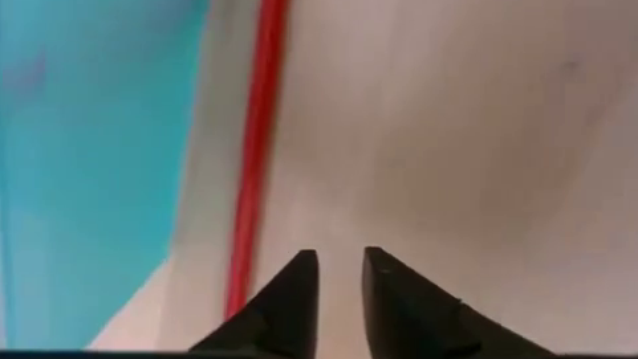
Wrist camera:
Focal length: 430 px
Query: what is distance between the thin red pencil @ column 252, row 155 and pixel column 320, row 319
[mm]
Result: 59 mm
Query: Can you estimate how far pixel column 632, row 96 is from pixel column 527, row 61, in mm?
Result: 23 mm
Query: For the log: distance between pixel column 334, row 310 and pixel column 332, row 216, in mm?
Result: 33 mm
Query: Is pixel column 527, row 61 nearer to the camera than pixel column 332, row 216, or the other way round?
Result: Pixel column 527, row 61
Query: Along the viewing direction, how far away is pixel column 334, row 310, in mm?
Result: 138 mm
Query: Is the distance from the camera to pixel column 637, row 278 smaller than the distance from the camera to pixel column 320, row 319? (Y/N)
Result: Y
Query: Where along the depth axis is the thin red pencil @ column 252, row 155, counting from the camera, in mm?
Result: 130 mm
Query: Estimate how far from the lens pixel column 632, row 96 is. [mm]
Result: 99 mm
